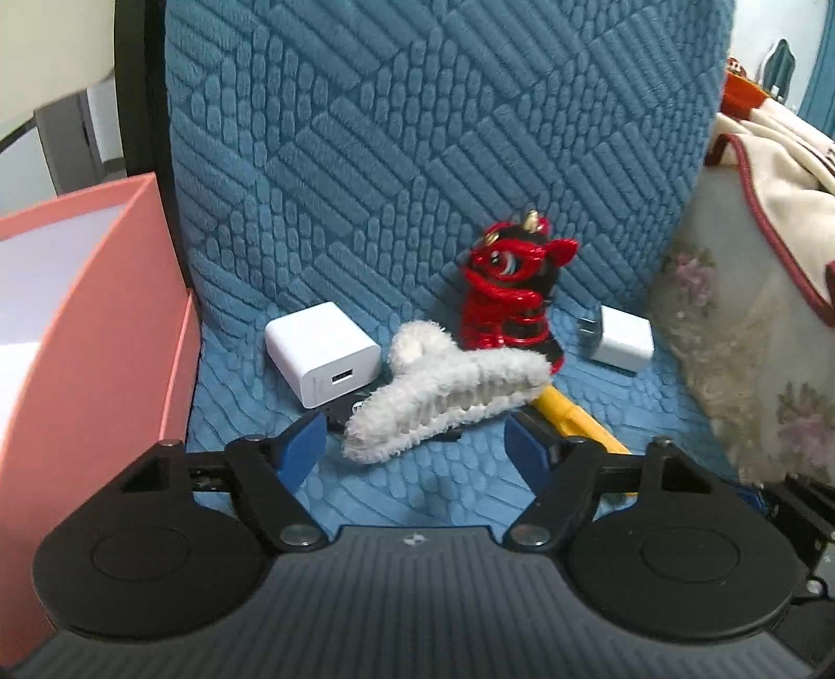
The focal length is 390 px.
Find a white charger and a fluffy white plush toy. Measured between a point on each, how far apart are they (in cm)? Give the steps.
White charger: at (323, 354), depth ≈ 20.3 cm
Fluffy white plush toy: at (442, 387), depth ≈ 18.4 cm
Offset across the image ≈ 6.3 cm
Depth offset = 20.3 − 18.4 = 1.9 cm
Straight-line distance = √(offset across the image² + depth offset²) = √(6.3² + 1.9²) = 6.6 cm
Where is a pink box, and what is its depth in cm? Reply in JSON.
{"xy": [99, 326], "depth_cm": 11.5}
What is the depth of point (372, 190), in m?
0.21
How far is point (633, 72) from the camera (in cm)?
17.4
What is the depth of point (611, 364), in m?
0.26
